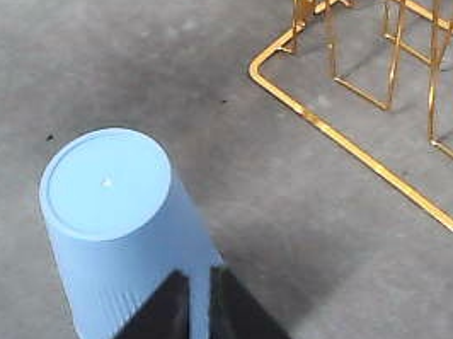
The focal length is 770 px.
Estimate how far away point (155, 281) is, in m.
0.336
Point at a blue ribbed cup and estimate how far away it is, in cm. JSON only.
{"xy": [123, 220], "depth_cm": 31.5}
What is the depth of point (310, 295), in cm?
43.4
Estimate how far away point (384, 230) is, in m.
0.454
